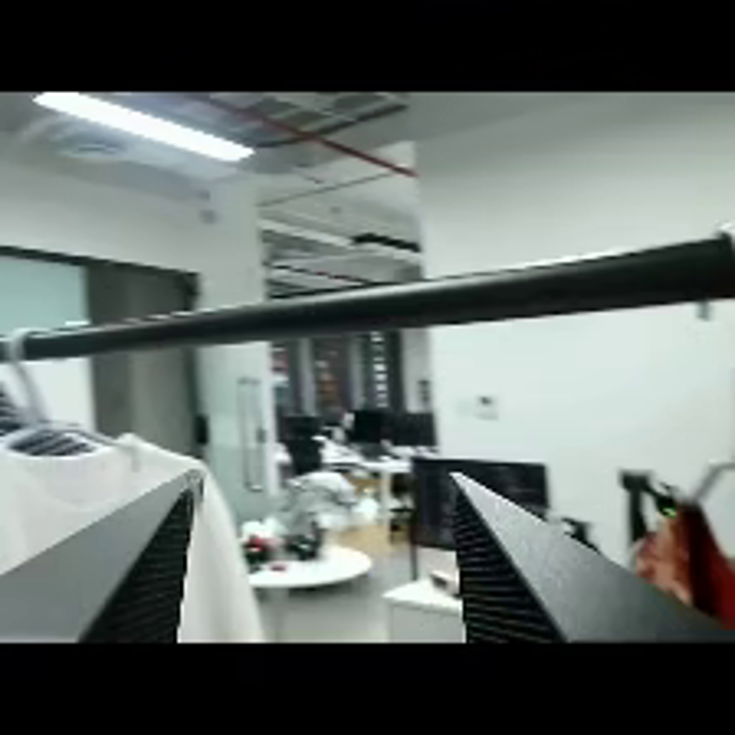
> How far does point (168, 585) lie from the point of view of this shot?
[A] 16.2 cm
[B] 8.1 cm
[A] 16.2 cm
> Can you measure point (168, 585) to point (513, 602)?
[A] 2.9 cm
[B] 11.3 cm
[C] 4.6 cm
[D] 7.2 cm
[D] 7.2 cm
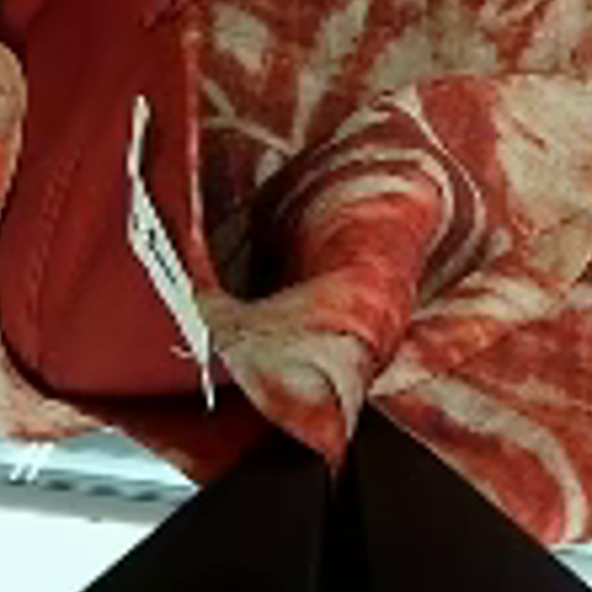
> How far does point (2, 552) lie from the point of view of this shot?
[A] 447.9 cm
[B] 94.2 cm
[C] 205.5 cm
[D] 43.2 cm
[D] 43.2 cm
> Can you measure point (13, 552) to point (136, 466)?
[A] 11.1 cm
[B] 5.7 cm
[B] 5.7 cm
